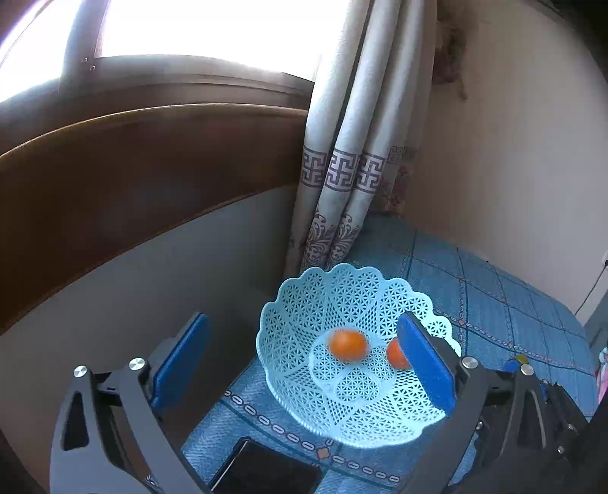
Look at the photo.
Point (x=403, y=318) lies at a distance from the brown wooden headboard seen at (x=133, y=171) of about 8.2 in.
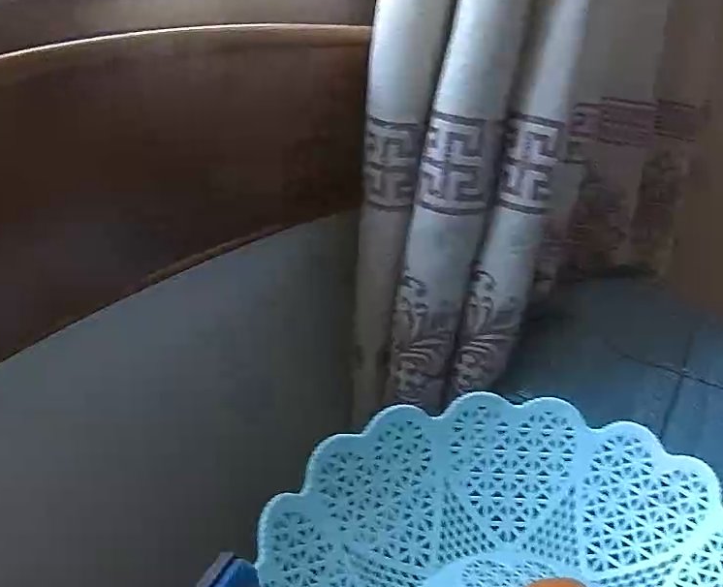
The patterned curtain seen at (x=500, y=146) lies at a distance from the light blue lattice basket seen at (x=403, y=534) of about 7.5 in.
